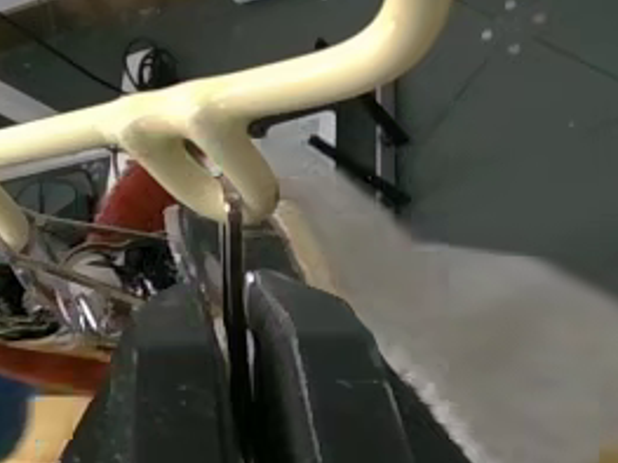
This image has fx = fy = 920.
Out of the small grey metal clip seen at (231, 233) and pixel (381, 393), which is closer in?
Pixel (381, 393) is nearer the lens.
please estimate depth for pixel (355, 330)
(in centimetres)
Pixel (355, 330) sits about 8.3 centimetres away.
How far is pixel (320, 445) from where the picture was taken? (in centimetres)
Around 6.9 centimetres.
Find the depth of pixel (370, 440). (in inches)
The camera is 2.8 inches from pixel (370, 440).
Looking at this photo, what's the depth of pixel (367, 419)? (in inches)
Looks like 2.8 inches.
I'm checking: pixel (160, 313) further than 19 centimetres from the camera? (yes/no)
no
